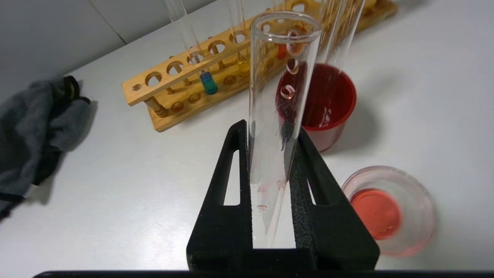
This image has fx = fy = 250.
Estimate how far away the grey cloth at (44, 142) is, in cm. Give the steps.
Physical span ≈ 15.7 cm
Edges: (44, 81), (44, 178)
Apparent span = 178 - 81 = 97 px
Distance from the camera = focal length * physical span / apparent span = 250 * 15.7 / 97 = 40.5 cm
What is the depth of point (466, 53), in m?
0.337
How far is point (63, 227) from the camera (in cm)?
35.1
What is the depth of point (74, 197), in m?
0.367
